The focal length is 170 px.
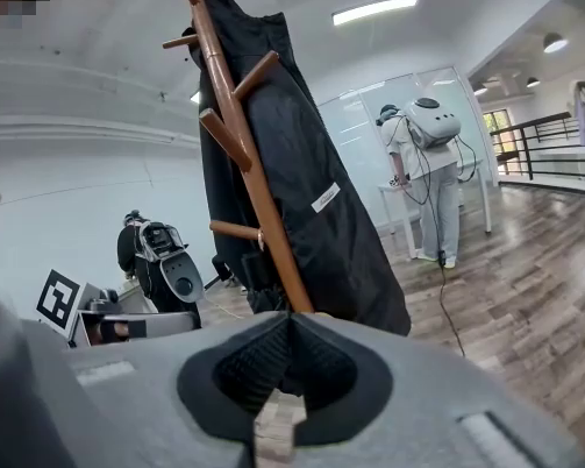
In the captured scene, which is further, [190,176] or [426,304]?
[190,176]

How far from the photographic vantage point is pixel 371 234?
0.891 feet

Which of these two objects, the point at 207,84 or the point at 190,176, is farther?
the point at 190,176

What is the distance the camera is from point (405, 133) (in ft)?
3.816

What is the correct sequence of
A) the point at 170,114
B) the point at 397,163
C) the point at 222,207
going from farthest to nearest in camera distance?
1. the point at 170,114
2. the point at 397,163
3. the point at 222,207

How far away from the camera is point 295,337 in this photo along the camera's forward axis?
0.314 feet

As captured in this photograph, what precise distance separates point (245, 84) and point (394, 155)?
167.8 cm

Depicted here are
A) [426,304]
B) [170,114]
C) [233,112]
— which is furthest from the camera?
[170,114]

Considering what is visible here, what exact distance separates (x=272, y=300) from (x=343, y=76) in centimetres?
387.8

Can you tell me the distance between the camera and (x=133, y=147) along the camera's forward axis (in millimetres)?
2165

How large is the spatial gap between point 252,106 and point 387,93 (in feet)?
11.853

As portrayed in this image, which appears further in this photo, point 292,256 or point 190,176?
point 190,176

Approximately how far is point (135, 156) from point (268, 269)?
11.602 ft

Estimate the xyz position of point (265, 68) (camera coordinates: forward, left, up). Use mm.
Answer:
(206, 39, 255)

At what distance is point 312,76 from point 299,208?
12.599ft

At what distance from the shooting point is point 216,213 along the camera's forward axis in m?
0.355

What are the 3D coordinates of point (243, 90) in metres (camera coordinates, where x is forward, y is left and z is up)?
(0.216, 0.073, 0.219)

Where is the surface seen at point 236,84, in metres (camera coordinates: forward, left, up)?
(0.226, 0.090, 0.246)

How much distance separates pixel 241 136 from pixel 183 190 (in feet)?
11.764

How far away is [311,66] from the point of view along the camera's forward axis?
257.4 centimetres

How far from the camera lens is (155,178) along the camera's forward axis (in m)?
2.535

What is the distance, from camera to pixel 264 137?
0.763 ft

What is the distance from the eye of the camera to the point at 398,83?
2.287 m
